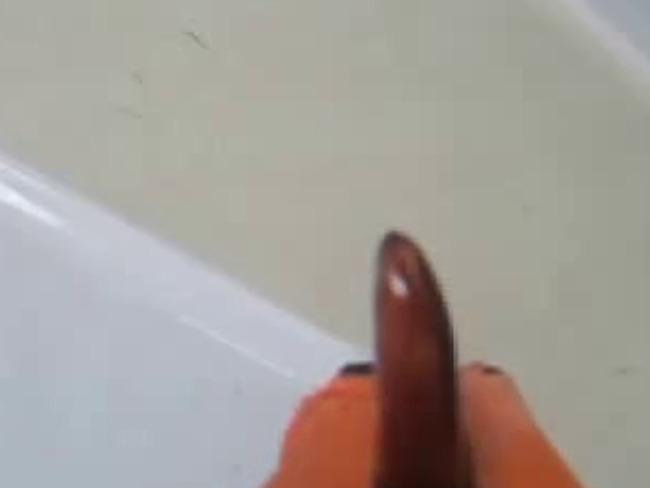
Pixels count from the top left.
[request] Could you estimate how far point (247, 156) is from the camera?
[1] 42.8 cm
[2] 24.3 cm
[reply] 1
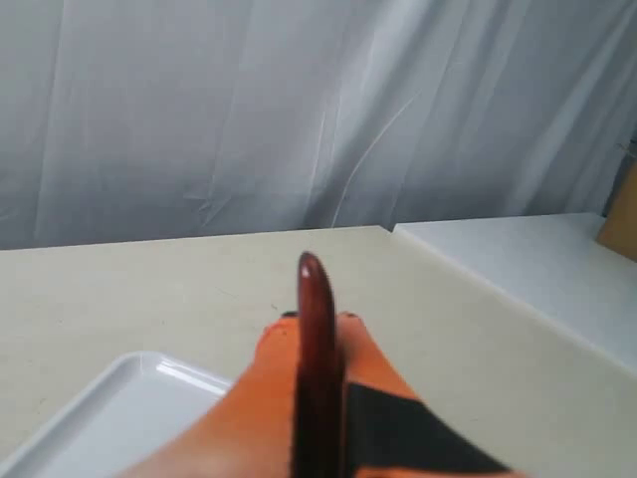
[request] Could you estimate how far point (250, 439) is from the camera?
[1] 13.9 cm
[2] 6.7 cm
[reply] 2
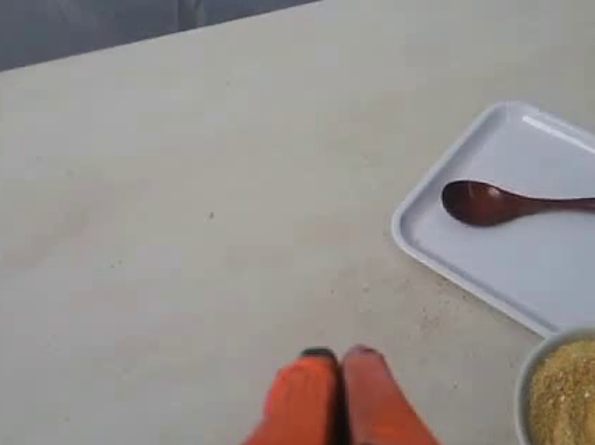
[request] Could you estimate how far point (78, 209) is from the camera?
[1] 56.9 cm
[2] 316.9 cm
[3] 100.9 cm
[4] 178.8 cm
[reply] 1
